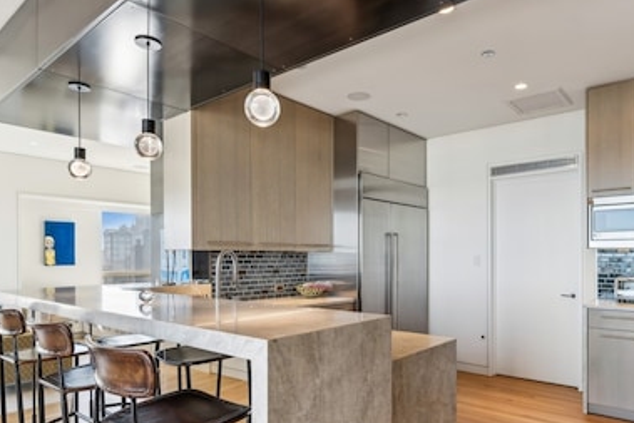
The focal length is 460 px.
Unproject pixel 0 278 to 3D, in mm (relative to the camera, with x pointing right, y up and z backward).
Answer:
(-4487, -1014, -7005)

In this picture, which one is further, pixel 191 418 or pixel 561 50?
pixel 561 50

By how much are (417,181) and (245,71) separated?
9.26 feet

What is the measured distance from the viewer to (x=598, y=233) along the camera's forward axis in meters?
3.71

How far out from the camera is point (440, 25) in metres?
3.01

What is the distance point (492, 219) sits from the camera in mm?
4964

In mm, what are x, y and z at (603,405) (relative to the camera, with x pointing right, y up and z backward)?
(2328, -1575, -3347)

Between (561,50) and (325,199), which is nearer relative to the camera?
(561,50)

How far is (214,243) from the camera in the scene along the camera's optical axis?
164 inches

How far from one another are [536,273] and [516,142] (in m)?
1.41

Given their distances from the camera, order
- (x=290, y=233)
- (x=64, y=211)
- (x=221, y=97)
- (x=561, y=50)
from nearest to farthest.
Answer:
(x=561, y=50) → (x=221, y=97) → (x=290, y=233) → (x=64, y=211)

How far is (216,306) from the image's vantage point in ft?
7.01

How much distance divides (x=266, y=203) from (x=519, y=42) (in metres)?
2.56

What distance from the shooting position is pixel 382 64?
12.0ft

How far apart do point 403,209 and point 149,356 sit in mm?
4103

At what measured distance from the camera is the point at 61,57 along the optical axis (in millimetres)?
2917

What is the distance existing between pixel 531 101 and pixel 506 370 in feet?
9.20

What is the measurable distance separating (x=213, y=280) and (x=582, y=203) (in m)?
3.70

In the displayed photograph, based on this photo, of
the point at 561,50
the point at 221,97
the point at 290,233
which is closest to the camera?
the point at 561,50

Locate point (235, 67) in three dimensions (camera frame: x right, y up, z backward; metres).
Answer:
(-0.51, 0.91, -3.18)

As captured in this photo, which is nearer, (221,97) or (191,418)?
(191,418)

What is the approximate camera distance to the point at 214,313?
6.24ft

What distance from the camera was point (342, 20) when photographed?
246 centimetres
